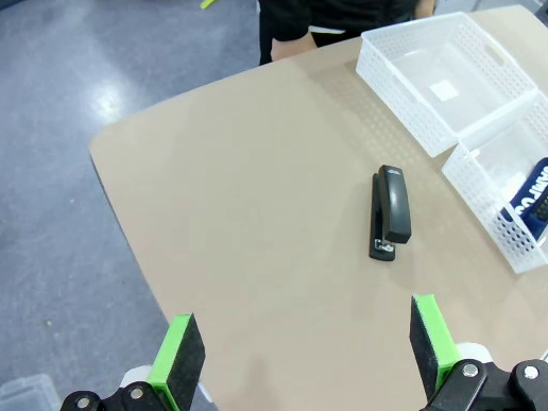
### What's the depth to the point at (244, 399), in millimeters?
368

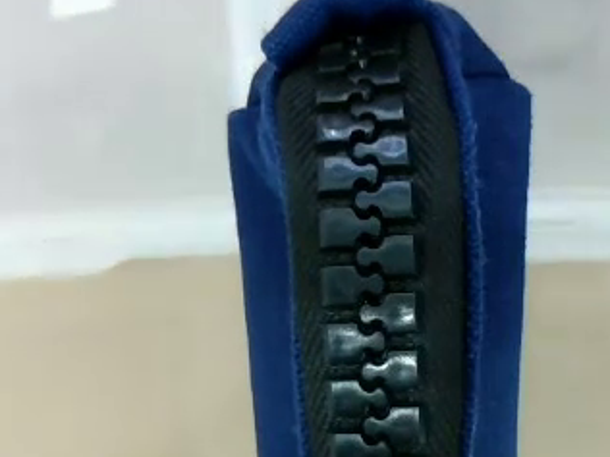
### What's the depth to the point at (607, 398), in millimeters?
337

